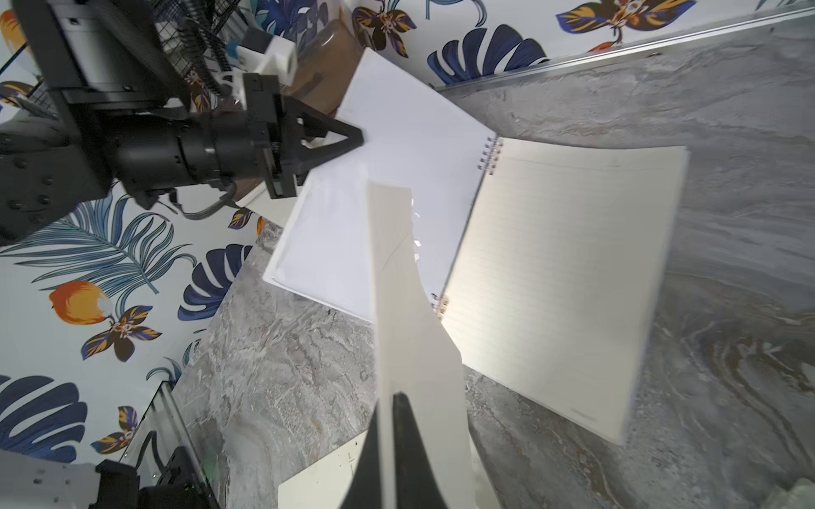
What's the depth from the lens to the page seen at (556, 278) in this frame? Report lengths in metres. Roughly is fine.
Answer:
about 0.29 m
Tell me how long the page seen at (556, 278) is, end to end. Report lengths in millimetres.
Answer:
about 269 mm
